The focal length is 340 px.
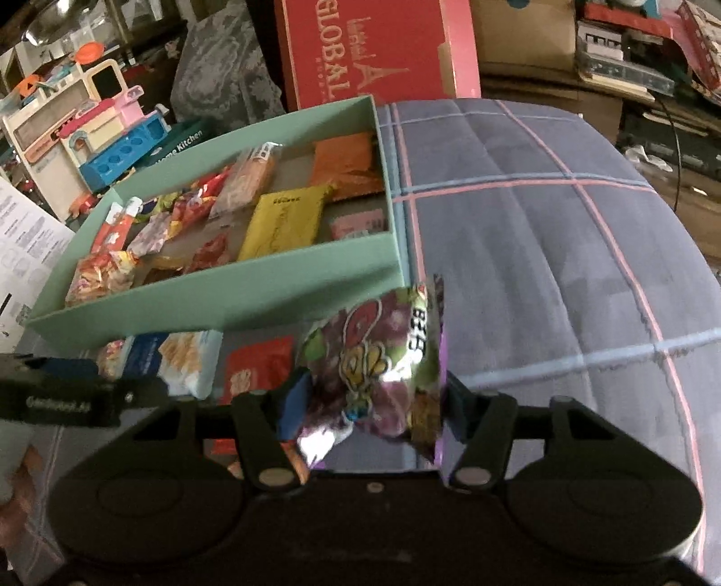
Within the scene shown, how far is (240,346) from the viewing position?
20.9cm

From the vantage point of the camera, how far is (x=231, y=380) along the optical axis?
0.174 metres

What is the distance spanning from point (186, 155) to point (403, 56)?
14.21 inches

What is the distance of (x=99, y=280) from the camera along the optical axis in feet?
0.746

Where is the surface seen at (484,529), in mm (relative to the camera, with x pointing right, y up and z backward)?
(17, -37, -42)

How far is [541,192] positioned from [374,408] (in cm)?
22.9

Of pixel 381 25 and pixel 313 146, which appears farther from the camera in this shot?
pixel 381 25

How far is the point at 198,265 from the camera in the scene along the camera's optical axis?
23.1cm

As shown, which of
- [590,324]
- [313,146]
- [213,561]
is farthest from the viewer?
[313,146]

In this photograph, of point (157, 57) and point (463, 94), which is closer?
point (463, 94)

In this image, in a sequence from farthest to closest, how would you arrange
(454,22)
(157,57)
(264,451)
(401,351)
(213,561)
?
(157,57) → (454,22) → (401,351) → (264,451) → (213,561)

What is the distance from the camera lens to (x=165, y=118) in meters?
0.875

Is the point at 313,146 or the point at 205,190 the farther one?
the point at 313,146

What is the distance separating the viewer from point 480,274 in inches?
8.15

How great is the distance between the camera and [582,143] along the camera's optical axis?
0.302m

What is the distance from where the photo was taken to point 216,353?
0.681 ft

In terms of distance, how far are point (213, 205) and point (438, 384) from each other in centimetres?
26.5

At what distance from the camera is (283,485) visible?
2.05 inches

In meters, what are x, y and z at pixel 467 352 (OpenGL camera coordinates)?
(0.051, -0.029, -0.176)

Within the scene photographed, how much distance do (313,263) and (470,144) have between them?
0.778 ft

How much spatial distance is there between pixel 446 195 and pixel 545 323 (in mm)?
138

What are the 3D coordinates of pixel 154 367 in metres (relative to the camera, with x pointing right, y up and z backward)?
(-0.151, -0.048, -0.193)

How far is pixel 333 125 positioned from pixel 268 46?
0.582 m
